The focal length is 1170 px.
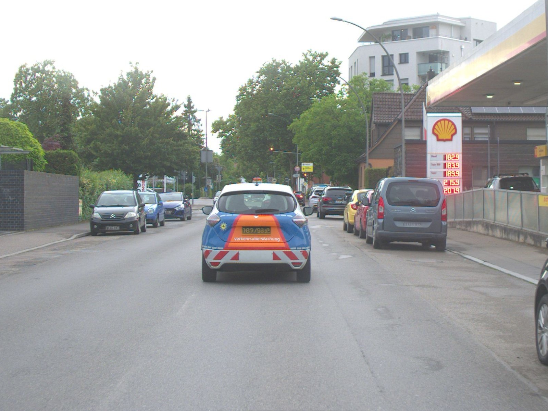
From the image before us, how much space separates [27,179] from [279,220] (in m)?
22.4

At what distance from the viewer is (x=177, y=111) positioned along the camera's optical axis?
71765 mm

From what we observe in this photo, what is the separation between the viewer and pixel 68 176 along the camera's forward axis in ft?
145

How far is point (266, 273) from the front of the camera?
1750cm

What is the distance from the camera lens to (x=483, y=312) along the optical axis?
14.7 metres

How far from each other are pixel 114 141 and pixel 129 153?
169 centimetres

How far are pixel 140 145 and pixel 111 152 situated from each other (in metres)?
1.89

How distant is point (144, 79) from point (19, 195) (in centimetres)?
3529

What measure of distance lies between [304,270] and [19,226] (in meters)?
22.8

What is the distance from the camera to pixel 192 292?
662 inches

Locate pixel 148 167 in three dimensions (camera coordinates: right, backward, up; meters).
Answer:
(-7.50, -70.35, 2.27)

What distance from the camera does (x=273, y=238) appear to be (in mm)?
17379

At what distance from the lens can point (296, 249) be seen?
17.4 metres

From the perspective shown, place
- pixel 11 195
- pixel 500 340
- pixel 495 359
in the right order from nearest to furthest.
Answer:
pixel 495 359, pixel 500 340, pixel 11 195

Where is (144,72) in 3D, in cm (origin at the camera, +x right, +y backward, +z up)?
(-818, -7384, 833)

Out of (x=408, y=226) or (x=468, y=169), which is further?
(x=468, y=169)

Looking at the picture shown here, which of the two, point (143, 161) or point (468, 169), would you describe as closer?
point (468, 169)

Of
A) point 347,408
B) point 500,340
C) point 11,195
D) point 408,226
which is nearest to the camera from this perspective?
point 347,408

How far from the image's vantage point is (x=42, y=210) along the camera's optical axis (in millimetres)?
39459

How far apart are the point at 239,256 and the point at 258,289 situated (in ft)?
1.84

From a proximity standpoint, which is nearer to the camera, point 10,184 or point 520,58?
point 520,58

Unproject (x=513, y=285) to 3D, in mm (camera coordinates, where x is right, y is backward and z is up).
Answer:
(3904, -19162, -1295)

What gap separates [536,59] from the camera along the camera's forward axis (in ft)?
113
